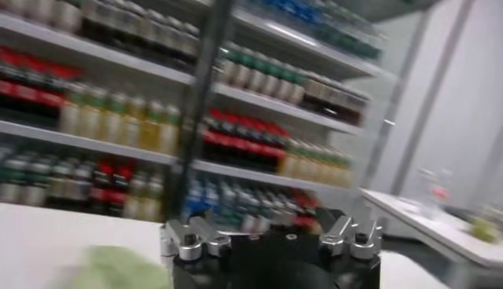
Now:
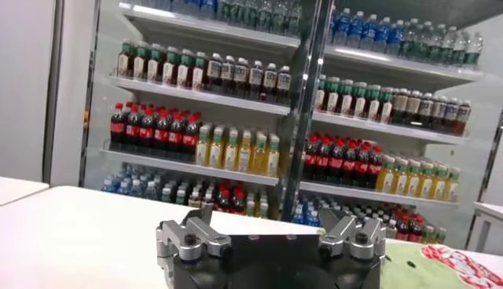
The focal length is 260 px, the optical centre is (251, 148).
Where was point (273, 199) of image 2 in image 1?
[166, 179]
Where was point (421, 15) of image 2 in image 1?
[339, 0]
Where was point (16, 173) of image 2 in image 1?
out of view
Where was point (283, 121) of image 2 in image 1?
[184, 91]
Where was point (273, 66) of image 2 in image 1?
[178, 23]
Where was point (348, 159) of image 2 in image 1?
[253, 141]
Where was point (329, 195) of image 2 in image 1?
[230, 177]
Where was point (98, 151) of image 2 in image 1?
out of view
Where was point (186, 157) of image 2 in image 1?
[50, 122]
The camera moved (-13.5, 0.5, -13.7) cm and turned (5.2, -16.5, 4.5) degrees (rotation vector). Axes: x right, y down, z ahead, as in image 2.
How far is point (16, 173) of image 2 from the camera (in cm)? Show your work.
Same point in image 1: out of view, so can't triangulate
Depth by eye ≈ 187.0 cm
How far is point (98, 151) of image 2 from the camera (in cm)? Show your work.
Same point in image 1: out of view, so can't triangulate
Depth by eye ≈ 123.8 cm
